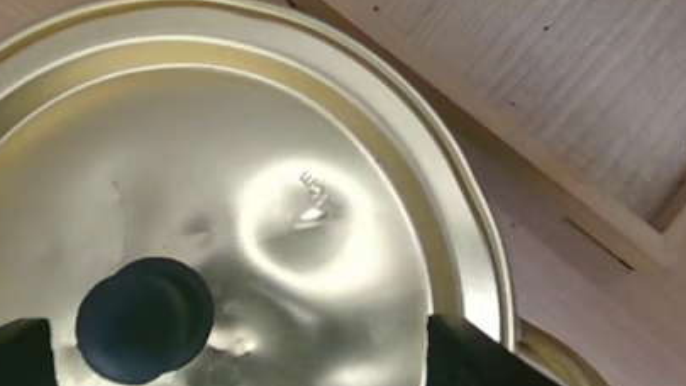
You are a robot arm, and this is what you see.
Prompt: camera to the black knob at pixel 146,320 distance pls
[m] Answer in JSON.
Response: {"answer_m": 0.137}

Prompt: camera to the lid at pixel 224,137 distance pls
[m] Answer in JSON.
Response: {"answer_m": 0.172}

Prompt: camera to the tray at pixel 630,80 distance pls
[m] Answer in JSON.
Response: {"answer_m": 0.232}

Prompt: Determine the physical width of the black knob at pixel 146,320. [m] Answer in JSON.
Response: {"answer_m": 0.032}

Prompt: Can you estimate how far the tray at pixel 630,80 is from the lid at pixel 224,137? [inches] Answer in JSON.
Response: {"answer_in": 5.9}

